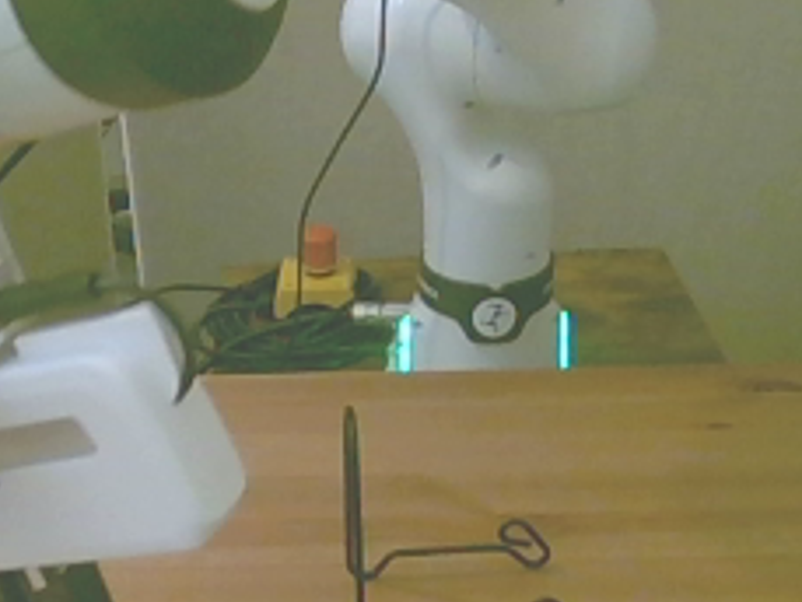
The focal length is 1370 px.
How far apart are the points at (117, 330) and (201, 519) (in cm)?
6.5
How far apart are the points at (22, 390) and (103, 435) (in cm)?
3.1
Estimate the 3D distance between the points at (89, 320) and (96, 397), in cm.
2.4
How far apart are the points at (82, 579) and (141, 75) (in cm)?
17.8
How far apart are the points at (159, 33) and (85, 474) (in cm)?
14.0
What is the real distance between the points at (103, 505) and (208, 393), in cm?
5.1
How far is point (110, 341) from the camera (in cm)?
41.8
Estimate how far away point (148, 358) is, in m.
0.42
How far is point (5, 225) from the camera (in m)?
0.46
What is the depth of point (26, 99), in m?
0.47
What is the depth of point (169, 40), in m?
0.42
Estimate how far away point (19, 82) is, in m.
0.46
